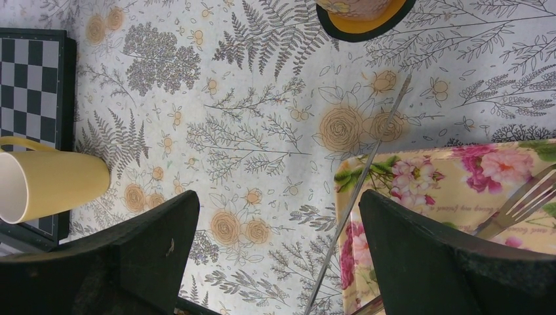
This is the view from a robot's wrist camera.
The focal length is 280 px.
Q1. How far is the round yellow-and-black coaster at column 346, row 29 from me, looking through this camera? A rough figure will do.
A1. ~257 millimeters.

Q2. By how much should the gripper move forward to bring its tips level with the yellow mug? A rough figure will do.
A2. ~108 millimeters.

Q3. how far left or right do the fingers have to go to be in line with the round yellow-and-black coaster
A rough figure will do.
A3. 61 millimeters to the right.

